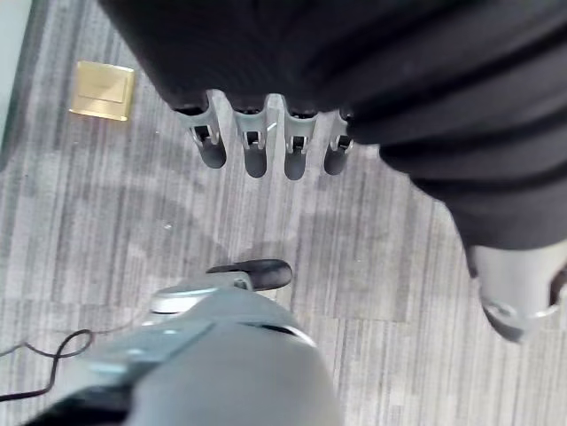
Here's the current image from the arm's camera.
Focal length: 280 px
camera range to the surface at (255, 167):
17.2 centimeters
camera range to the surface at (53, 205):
54.5 centimeters
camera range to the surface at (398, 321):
64.2 centimeters
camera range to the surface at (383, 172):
62.8 centimeters
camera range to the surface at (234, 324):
16.8 centimeters
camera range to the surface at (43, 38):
52.1 centimeters
